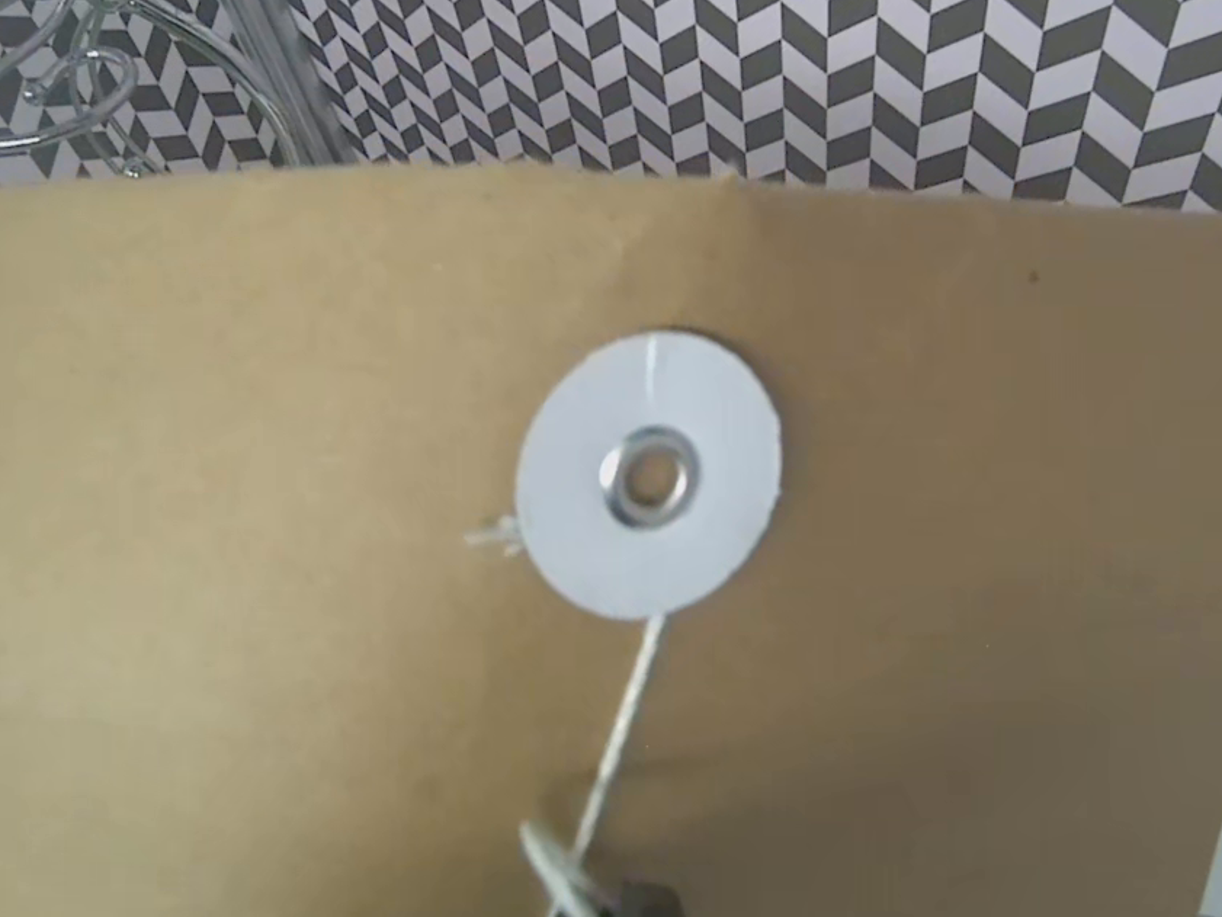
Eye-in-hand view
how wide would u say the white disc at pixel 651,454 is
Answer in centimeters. 2.3 cm
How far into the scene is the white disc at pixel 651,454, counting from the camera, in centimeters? 8.0 cm
